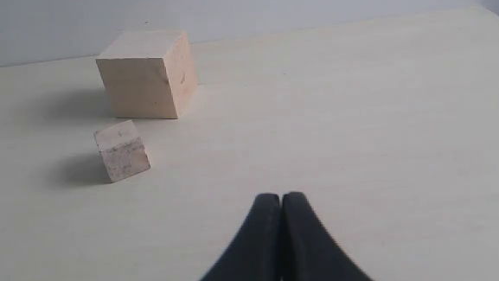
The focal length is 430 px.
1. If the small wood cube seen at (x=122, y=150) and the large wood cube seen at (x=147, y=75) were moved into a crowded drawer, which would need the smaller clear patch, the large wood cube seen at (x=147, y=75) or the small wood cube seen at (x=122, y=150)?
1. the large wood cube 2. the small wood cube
2. the small wood cube
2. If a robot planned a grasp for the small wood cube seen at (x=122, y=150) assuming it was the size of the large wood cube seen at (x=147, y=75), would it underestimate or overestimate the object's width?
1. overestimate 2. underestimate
1. overestimate
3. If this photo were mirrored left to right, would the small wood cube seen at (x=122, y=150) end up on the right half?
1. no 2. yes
2. yes
